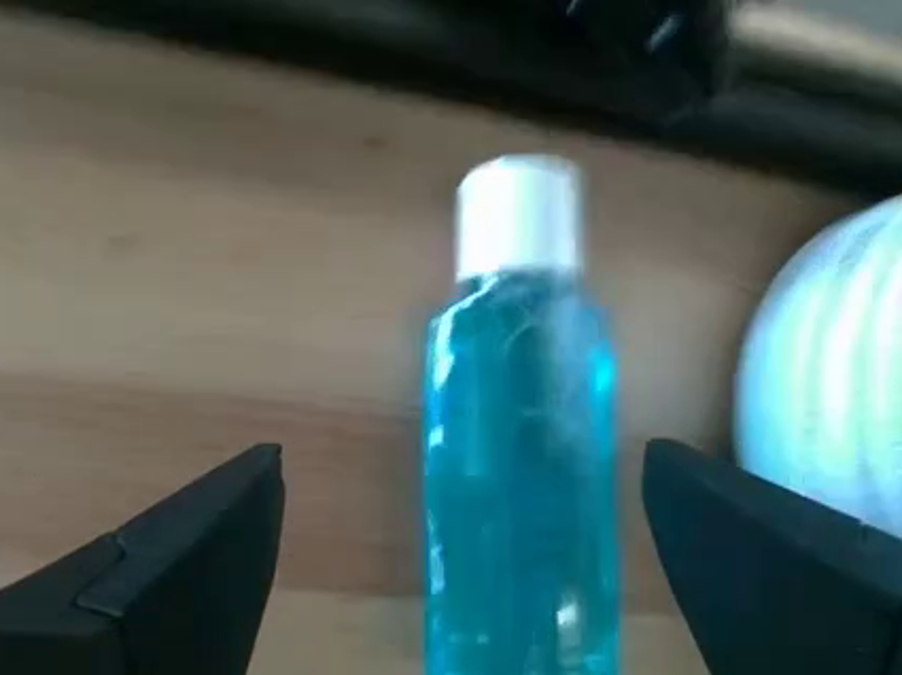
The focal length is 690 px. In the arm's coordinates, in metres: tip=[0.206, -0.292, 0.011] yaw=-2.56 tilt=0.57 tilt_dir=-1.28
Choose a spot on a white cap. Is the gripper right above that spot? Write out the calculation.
White cap: at (521, 217)
Where the gripper would land: (477, 463)
Gap right in the image ≈ 0.005 m
Gap up in the image ≈ 0.039 m
Image right, in the arm's axes = (cos(yaw), sin(yaw)) = (cos(-2.56), sin(-2.56)) = (-0.836, -0.549)
Image up, in the arm's axes = (-sin(yaw), cos(yaw)) = (0.549, -0.836)
Move = gap right × image right + gap up × image up = 0.005 × (-0.836, -0.549) + 0.039 × (0.549, -0.836) = (0.017, -0.035) m
New position = tip + move = (0.206, -0.292) + (0.017, -0.035) = (0.223, -0.327) m
Length of the move = √(0.017² + (-0.035)²) = 0.039 m
Lined up (within 0.02 m)? 0.039 ≥ 0.02, so no
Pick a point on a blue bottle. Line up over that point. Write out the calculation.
Blue bottle: at (521, 497)
Where the gripper would land: (477, 463)
Gap right in the image ≈ 0.005 m
Gap up in the image ≈ -0.005 m
Image right, in the arm's axes = (cos(yaw), sin(yaw)) = (cos(-2.56), sin(-2.56)) = (-0.836, -0.549)
Image up, in the arm's axes = (-sin(yaw), cos(yaw)) = (0.549, -0.836)
Move = gap right × image right + gap up × image up = 0.005 × (-0.836, -0.549) + (-0.005) × (0.549, -0.836) = (-0.007, 0.001) m
New position = tip + move = (0.206, -0.292) + (-0.007, 0.001) = (0.199, -0.291) m
Length of the move = √((-0.007)² + 0.001²) = 0.007 m
Lined up already (within 0.02 m)? 0.007 < 0.02, so yes
